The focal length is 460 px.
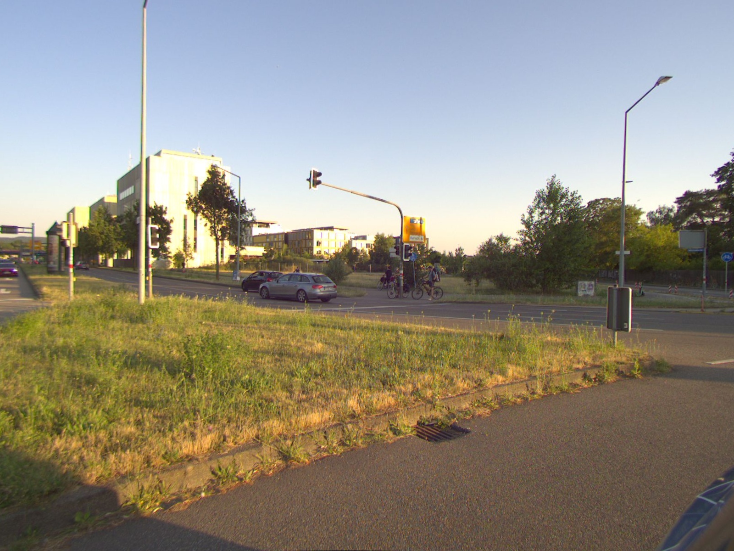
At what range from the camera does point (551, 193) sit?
31.2 meters

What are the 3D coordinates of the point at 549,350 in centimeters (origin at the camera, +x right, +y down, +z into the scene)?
(299, 117, 765)

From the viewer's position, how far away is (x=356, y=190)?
23.8 metres

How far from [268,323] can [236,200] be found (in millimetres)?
37111

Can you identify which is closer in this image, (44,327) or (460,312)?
(44,327)

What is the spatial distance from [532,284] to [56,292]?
28867 mm

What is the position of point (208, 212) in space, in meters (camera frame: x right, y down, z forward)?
(-15.68, -5.97, 44.35)

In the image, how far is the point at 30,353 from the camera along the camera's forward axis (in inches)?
250

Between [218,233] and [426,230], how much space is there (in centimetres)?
2286

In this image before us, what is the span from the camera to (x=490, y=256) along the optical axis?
1351 inches

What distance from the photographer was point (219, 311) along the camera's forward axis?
12.2 m

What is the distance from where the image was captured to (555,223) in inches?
1246

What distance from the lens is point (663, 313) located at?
59.8 ft

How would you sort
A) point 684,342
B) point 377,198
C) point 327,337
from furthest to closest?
1. point 377,198
2. point 684,342
3. point 327,337

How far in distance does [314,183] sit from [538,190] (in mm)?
18050

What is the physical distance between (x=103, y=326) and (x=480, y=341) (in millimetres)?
7467

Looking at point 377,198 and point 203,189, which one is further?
point 203,189

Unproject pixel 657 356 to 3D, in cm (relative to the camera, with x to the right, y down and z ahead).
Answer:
(472, 126, 767)

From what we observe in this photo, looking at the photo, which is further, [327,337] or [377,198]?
[377,198]

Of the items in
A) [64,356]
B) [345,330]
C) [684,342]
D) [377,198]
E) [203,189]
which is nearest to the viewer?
[64,356]

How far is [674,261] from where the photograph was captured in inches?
2631

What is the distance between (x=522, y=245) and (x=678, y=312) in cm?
1317

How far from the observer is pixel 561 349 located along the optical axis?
25.0 feet
